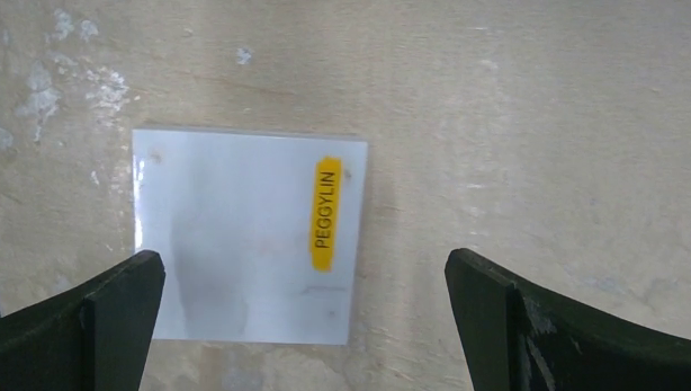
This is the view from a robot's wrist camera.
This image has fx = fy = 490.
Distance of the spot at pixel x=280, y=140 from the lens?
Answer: approx. 15.8 cm
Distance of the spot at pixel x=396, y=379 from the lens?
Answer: approx. 20.2 cm
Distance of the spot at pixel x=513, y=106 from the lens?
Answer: approx. 17.6 cm
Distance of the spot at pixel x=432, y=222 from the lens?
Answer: approx. 18.5 cm
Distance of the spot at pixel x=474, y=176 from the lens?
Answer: approx. 18.2 cm
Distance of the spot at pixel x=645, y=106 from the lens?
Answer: approx. 18.2 cm
